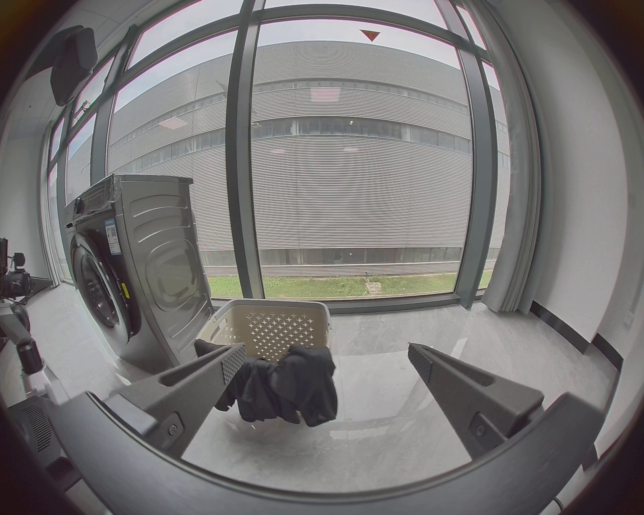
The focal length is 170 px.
In this image, which is closer: the basket near [269, 325] or the garment near [282, 389]? The garment
Range to pixel [309, 223]? In meters, please. 0.97 m
Please report the distance between the lens and pixel [333, 168]. In meters, please. 0.87 m
What's the as-the-crow-flies distance from the basket near [269, 325] to the garment near [282, 389]? In meters, please. 0.32 m
